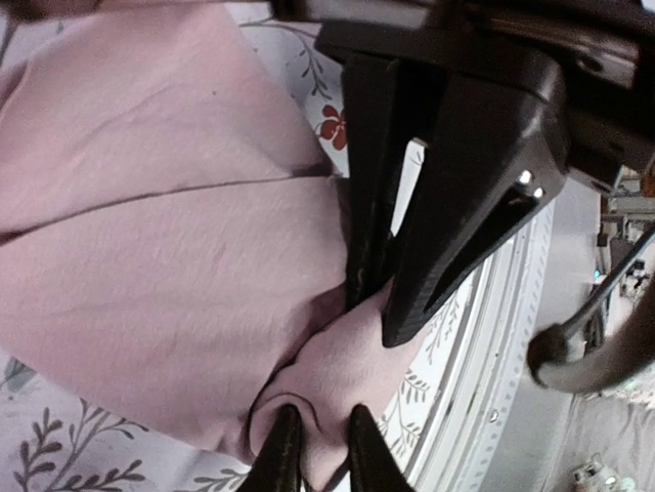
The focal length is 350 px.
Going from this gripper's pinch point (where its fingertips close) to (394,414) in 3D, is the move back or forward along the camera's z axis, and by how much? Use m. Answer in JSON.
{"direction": "forward", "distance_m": 0.052}

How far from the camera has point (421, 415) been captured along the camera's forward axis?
0.521 ft

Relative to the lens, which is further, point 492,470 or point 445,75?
point 492,470

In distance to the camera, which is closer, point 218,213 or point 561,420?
point 218,213

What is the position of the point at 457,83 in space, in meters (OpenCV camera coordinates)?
(0.027, -0.032, 0.062)

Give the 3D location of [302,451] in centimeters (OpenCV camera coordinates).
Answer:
(-0.5, 4.6, 6.8)

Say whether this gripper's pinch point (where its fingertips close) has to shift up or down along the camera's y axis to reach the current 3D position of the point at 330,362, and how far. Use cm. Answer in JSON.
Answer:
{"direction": "up", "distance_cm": 1.9}

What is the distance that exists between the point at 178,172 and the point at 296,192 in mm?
32

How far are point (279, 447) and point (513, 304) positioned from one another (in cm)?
21.8

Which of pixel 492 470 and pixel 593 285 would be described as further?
pixel 593 285

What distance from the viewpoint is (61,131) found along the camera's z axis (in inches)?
2.38

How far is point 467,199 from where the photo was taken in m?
0.07

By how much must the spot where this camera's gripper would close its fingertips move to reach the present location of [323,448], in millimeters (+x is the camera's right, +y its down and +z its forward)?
(-1, 2, -13)

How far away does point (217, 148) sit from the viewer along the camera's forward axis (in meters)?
0.08

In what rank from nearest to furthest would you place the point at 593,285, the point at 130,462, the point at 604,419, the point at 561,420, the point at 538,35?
the point at 538,35 < the point at 130,462 < the point at 561,420 < the point at 593,285 < the point at 604,419

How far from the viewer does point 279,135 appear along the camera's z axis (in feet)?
0.32

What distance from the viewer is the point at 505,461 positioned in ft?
0.83

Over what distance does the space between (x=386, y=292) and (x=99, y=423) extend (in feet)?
0.30

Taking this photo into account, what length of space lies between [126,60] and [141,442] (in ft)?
0.33

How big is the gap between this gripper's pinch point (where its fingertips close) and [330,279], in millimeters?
42

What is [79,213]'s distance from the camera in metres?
0.07

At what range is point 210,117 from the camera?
84 millimetres

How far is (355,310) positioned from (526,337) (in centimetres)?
22.5

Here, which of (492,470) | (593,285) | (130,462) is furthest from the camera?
(593,285)

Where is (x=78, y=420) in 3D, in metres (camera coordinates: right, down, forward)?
(-0.064, 0.047, 0.067)

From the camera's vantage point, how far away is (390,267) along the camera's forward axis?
4.38 inches
